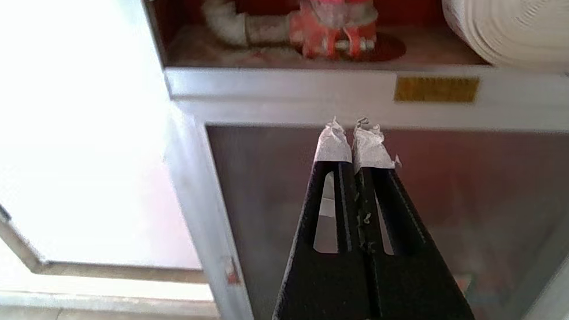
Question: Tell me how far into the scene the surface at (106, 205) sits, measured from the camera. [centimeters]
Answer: It's roughly 98.6 cm from the lens.

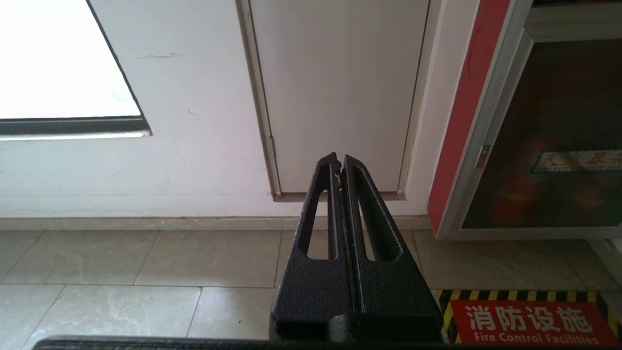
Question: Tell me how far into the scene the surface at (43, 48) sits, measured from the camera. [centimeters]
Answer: It's roughly 106.1 cm from the lens.

